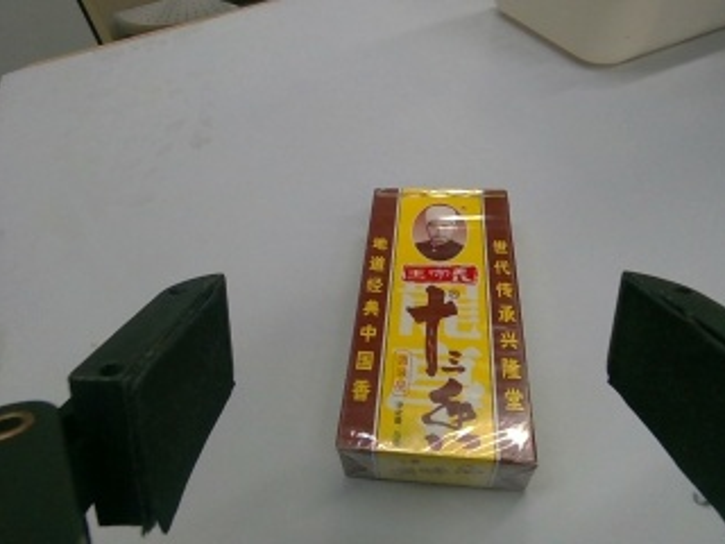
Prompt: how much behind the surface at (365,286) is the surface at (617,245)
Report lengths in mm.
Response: about 34 mm

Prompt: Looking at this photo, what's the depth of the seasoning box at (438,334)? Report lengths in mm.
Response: about 169 mm

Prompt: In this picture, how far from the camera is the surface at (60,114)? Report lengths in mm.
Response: about 338 mm

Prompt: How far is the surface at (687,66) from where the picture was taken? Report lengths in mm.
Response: about 312 mm

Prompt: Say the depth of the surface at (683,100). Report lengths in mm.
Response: about 288 mm

